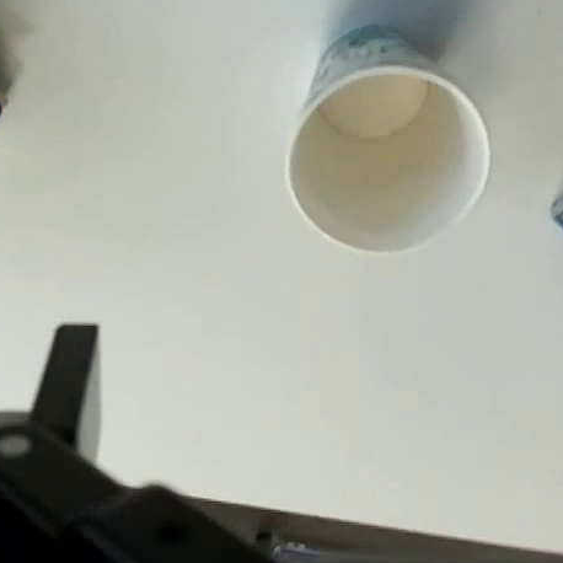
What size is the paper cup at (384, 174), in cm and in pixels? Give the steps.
Actual span ≈ 9.3 cm
Edge pixels: (359, 249), (423, 58)
Apparent span = sqrt((423 - 359)^2 + (249 - 58)^2) = 201 px
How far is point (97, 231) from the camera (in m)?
0.576
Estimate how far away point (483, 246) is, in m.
0.546
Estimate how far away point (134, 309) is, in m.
0.602
